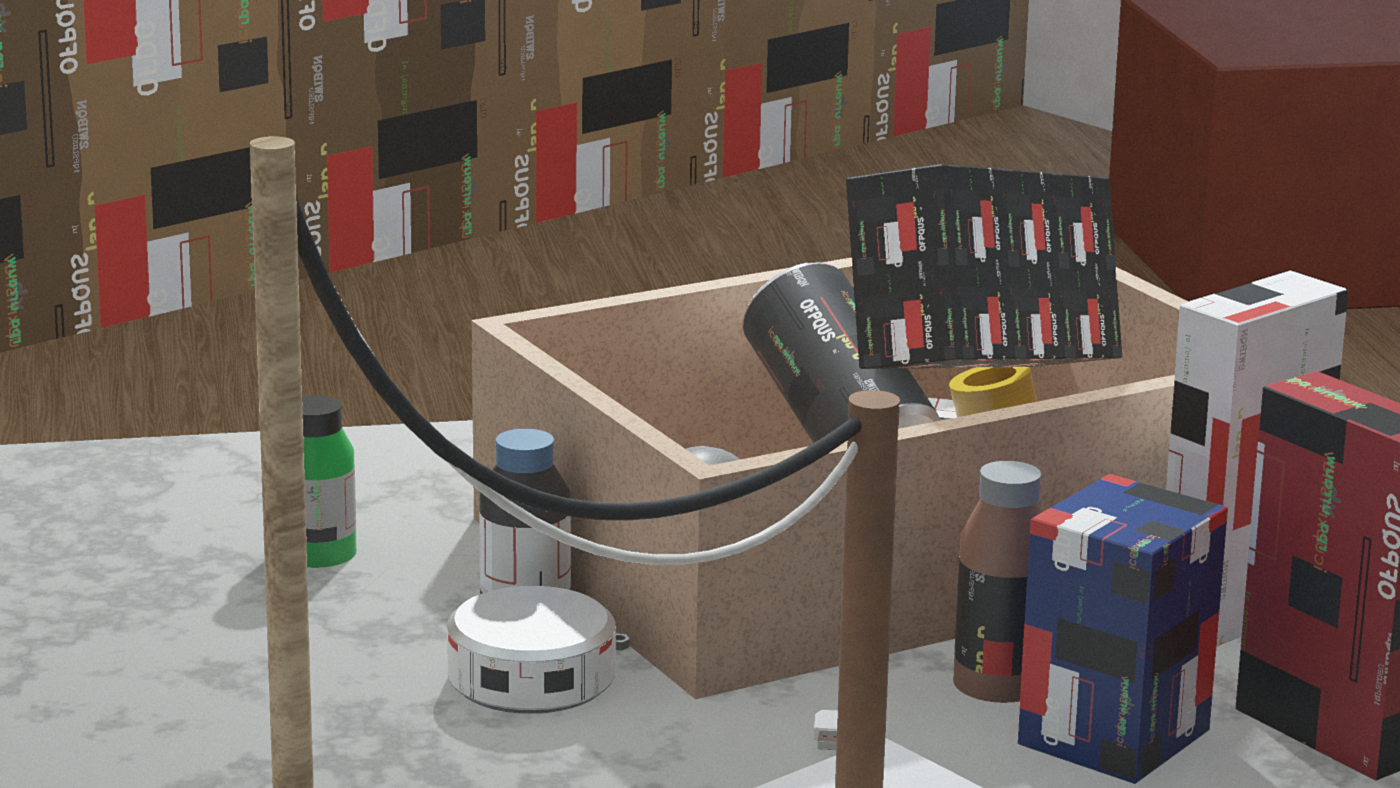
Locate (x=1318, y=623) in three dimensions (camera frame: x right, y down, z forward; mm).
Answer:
(299, 111, 1528)

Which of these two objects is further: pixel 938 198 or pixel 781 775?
pixel 938 198

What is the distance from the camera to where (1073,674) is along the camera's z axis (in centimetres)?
151.6

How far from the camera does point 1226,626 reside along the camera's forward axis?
65.25 inches

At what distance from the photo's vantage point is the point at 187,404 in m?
3.963

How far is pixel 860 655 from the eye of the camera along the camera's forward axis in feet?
4.624

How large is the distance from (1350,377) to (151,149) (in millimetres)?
1609

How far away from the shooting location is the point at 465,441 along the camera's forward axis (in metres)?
1.911

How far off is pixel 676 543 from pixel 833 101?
11.484ft

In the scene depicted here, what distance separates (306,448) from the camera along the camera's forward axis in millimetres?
1712

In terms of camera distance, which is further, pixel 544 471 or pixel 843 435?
pixel 544 471

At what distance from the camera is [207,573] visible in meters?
1.724

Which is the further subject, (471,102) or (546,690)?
(471,102)

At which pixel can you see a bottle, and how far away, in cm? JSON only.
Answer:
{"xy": [328, 484], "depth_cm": 171.7}

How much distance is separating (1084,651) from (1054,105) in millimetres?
3846

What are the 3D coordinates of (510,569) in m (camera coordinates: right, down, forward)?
(-0.099, 0.092, 1.650)

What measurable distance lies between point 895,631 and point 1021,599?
0.301 feet

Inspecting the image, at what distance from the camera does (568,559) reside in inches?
65.61
